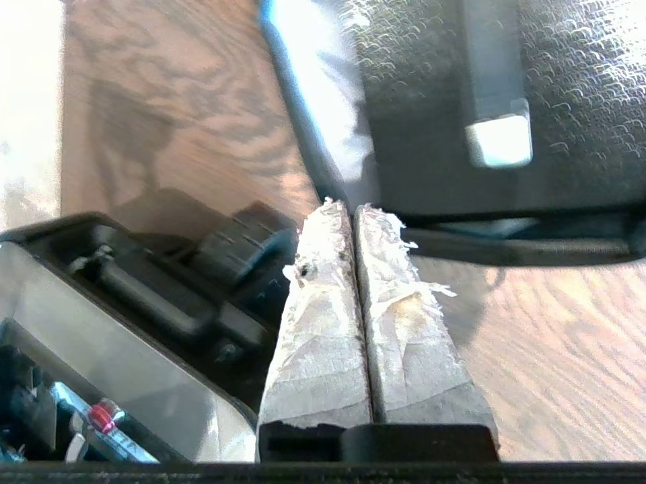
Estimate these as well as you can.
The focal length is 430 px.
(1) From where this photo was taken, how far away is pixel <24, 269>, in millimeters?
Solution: 327 mm
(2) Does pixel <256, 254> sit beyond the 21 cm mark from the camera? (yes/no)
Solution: Yes
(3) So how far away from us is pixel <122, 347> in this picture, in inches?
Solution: 11.9 in
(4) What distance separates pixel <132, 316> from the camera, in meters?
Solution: 0.311 m
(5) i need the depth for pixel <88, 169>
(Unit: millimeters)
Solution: 637 mm
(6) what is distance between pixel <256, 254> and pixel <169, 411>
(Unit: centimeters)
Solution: 17.0 cm
